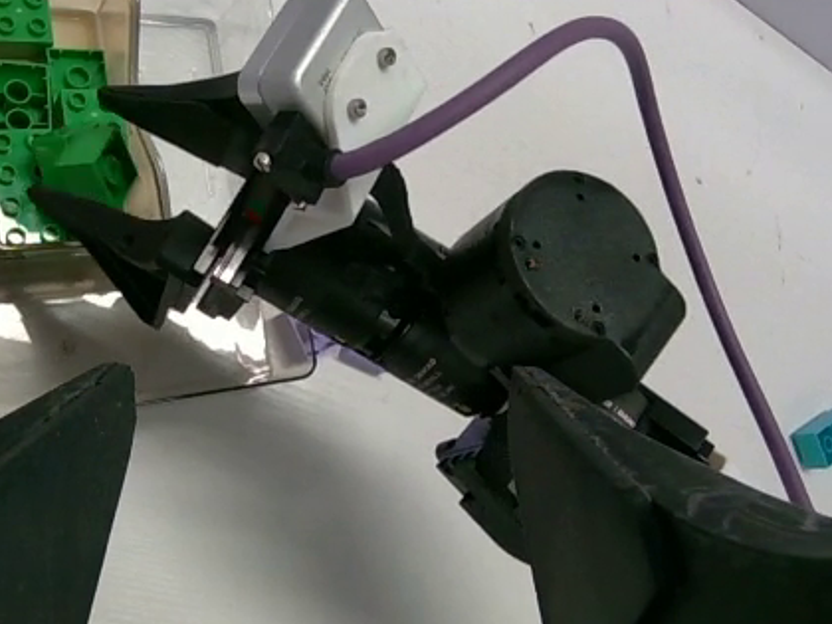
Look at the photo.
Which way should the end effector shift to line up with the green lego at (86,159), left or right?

Confirmed: left.

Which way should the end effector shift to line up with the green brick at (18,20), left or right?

Confirmed: left.

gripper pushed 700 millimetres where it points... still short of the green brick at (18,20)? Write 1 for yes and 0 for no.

0

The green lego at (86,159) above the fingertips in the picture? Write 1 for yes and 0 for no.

1.

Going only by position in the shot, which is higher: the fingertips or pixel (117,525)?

In the shot, the fingertips appear higher than pixel (117,525).

